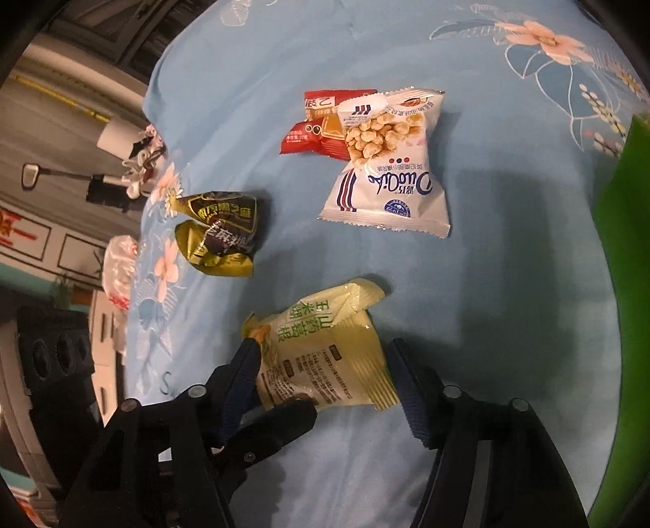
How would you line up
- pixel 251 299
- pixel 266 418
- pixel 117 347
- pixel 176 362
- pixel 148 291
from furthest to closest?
1. pixel 117 347
2. pixel 148 291
3. pixel 176 362
4. pixel 251 299
5. pixel 266 418

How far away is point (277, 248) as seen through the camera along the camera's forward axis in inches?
6.84

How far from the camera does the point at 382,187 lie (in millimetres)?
117

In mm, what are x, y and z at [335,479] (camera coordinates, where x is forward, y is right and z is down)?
(105, 7, 111)

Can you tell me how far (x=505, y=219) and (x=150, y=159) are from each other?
0.715 metres

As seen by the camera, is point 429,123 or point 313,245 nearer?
point 429,123

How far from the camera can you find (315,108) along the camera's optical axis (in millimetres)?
171

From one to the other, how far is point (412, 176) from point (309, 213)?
7.9 centimetres

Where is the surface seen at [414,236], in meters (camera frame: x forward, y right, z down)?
(0.121, 0.047, -0.022)

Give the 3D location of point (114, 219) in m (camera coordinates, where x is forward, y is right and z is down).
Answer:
(1.380, -1.583, -0.450)

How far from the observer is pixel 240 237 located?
0.562ft

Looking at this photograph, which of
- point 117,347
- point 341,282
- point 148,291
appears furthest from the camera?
point 117,347

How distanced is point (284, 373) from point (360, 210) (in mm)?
93

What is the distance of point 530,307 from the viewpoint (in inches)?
3.20

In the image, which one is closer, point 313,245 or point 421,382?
point 421,382

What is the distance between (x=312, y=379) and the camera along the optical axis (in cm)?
11.2

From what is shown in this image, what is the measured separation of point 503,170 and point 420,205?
5.6cm

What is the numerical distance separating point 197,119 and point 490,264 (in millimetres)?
547

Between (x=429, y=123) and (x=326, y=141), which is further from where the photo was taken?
(x=326, y=141)

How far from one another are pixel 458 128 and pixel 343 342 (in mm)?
142

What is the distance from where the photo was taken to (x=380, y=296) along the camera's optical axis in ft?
0.386

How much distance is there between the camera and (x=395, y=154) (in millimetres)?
108

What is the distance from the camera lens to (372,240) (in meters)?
0.135
